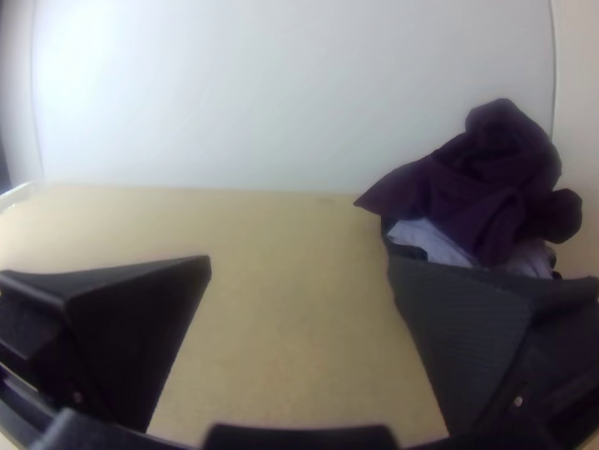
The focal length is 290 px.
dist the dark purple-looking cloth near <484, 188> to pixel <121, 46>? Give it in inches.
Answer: 36.3 inches
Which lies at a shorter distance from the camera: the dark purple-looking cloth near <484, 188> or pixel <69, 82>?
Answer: the dark purple-looking cloth near <484, 188>
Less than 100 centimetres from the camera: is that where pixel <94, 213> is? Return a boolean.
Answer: true
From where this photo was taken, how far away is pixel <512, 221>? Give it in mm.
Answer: 186 millimetres
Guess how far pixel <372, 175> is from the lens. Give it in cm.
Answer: 63.8 centimetres
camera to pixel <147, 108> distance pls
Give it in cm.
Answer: 66.6 centimetres
